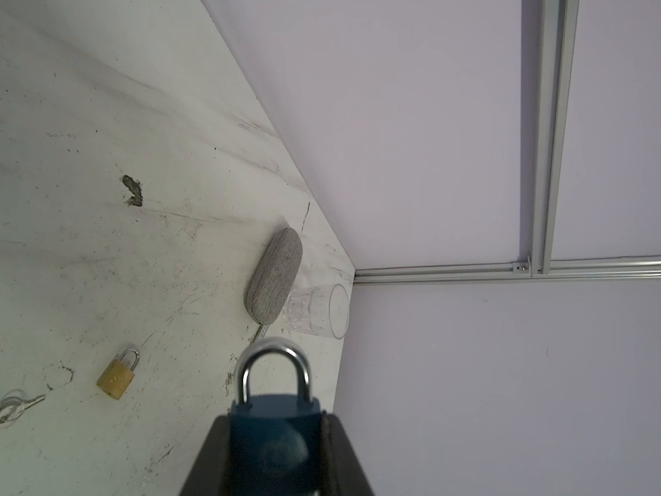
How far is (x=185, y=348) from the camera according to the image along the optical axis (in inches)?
14.18

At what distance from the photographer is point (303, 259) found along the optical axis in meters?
0.64

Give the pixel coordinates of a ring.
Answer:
(16, 410)

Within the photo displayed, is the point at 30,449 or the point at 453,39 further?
the point at 453,39

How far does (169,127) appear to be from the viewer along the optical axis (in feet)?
1.18

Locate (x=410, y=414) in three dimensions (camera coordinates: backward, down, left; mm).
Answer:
(-726, 322, -157)

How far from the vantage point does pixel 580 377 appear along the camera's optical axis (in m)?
0.67

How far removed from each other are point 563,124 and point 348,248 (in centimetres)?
46.3

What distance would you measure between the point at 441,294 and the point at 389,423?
298 millimetres

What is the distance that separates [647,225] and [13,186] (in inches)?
34.21

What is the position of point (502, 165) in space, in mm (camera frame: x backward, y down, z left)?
(-599, -127, -272)

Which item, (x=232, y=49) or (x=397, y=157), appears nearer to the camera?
(x=232, y=49)

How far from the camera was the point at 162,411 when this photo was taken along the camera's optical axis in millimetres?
328

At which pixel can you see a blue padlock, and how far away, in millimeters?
(274,448), 76 millimeters

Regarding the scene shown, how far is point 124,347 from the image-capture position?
0.29m

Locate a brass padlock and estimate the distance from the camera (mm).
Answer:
(117,376), 275 mm

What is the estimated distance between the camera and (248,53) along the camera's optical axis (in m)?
0.49

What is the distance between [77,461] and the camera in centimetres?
24.8

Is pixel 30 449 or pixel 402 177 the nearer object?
pixel 30 449

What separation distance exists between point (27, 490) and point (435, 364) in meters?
0.70
